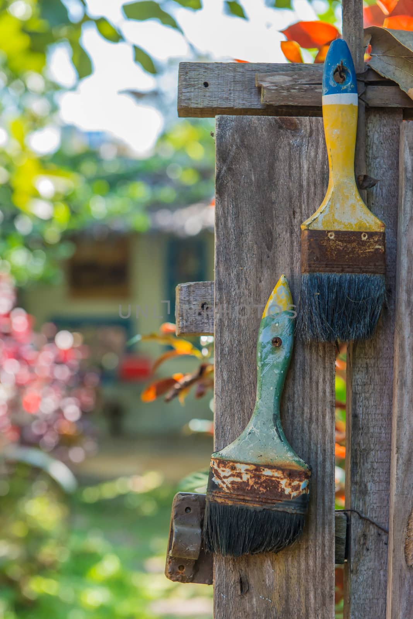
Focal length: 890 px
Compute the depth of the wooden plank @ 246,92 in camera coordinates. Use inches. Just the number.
30.3

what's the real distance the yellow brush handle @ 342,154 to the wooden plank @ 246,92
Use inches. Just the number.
4.2

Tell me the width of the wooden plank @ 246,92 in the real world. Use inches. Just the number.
1.7

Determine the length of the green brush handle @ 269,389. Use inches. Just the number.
6.1

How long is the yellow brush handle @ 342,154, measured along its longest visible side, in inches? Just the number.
6.0

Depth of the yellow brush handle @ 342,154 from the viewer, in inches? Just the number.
28.7

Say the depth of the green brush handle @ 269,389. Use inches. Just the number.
28.9

